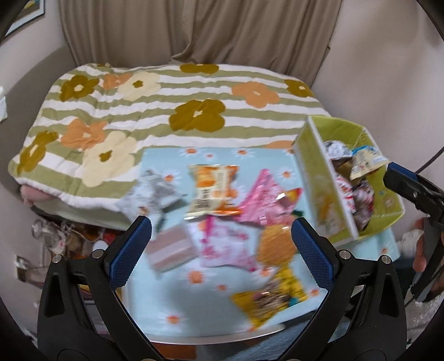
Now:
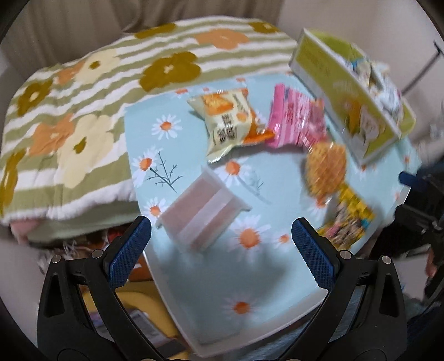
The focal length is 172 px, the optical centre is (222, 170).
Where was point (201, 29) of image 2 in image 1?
[239, 78]
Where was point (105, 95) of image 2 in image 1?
[139, 118]
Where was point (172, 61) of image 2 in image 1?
[203, 106]
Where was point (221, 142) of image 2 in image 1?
[198, 207]
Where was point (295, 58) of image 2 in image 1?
[297, 140]
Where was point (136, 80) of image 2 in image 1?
[167, 116]
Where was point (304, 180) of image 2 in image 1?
[257, 248]
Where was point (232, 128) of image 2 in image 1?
[207, 200]
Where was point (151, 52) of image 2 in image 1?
[188, 89]
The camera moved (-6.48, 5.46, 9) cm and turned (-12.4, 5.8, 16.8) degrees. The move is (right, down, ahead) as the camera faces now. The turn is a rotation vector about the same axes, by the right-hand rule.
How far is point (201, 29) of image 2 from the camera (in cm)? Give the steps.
Match in image 1: (239, 78)
Lens distortion: too large to triangulate
Depth: about 77.1 cm
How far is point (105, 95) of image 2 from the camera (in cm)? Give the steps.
Match in image 1: (139, 118)
Lens distortion: too large to triangulate
Depth: about 54.7 cm
